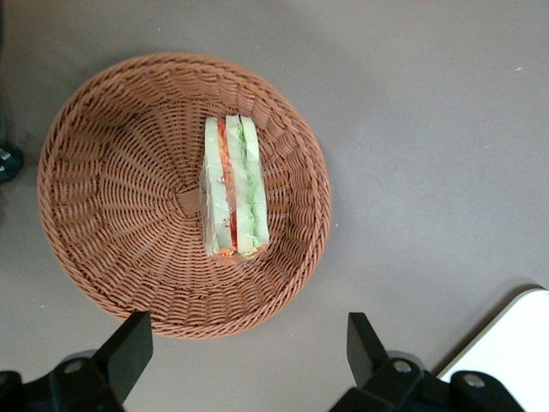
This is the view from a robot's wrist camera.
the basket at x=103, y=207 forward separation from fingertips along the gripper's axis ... 219 millimeters
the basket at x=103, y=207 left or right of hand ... left
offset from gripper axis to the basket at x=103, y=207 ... left by 183 millimeters, up by 20 millimeters
